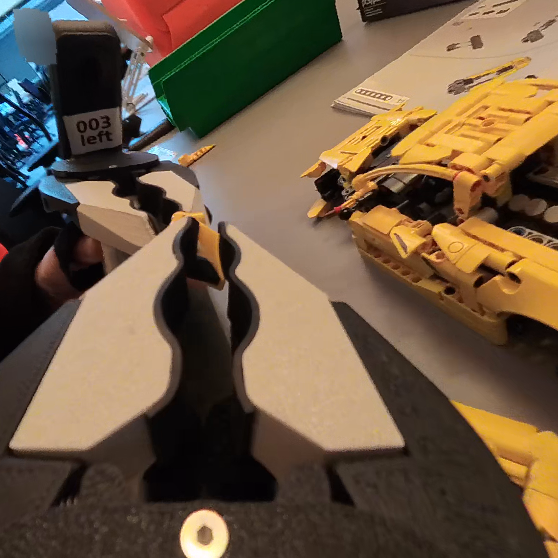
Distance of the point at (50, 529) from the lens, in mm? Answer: 47
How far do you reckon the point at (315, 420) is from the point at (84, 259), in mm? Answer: 178
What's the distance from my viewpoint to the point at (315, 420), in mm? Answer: 71
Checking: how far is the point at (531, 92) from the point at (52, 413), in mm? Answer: 237
